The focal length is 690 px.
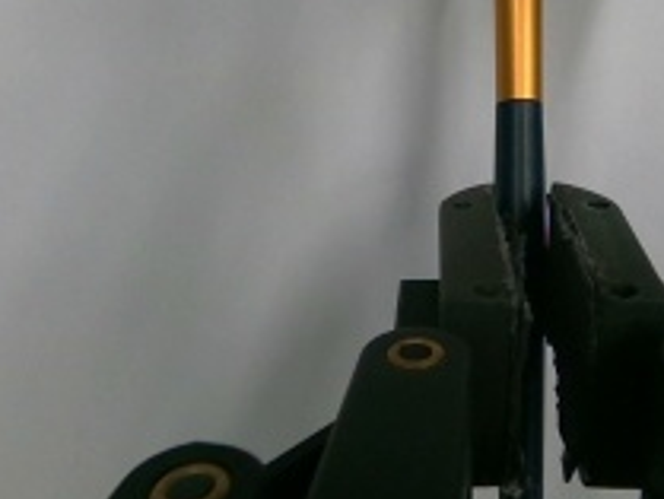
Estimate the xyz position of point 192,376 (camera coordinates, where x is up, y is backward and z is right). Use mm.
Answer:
(-24, -138, -25)

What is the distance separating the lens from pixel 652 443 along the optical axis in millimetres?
68

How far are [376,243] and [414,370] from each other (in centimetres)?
7.3

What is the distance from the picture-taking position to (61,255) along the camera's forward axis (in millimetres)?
143

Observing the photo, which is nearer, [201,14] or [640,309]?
[640,309]

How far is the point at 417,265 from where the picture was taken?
5.33 inches

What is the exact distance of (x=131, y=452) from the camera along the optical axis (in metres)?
0.138

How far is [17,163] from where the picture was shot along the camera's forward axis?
0.476 feet

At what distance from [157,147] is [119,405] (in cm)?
4.9

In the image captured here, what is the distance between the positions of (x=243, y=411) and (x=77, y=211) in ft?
0.164

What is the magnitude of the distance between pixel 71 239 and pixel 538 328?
0.307 feet

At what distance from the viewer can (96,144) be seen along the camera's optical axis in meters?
0.144

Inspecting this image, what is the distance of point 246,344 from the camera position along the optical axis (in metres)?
0.138

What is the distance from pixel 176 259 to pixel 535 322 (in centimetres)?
7.6

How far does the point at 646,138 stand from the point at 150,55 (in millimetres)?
102

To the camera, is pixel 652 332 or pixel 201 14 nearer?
pixel 652 332

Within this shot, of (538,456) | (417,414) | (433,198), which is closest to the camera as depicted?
(417,414)

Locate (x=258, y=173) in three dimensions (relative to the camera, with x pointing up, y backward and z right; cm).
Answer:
(1.5, -14.0, -1.4)

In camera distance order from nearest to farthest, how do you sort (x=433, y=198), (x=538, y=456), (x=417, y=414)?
1. (x=417, y=414)
2. (x=538, y=456)
3. (x=433, y=198)

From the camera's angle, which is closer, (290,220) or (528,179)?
(528,179)

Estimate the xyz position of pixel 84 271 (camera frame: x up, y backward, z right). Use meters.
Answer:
(-0.004, -0.142, -0.046)

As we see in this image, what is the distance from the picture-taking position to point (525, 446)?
3.47 inches

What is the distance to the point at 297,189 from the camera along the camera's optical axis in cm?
13.9
